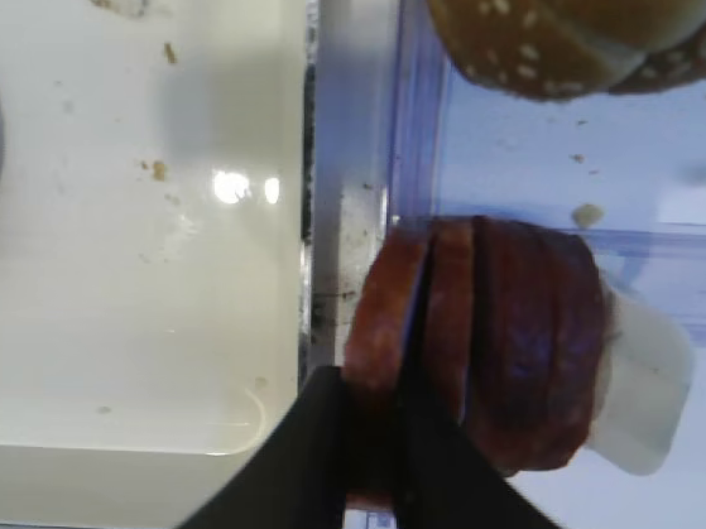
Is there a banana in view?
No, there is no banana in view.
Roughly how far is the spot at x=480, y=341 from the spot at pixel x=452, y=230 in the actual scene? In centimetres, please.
2.5 cm
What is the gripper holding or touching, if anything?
It seems to be touching some reddish-brown, round-edged slices or patties standing on edge.
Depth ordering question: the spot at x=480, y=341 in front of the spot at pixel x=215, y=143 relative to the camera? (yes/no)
Yes
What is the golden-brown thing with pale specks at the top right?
A seeded bun
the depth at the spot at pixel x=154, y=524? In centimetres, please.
18.8 cm
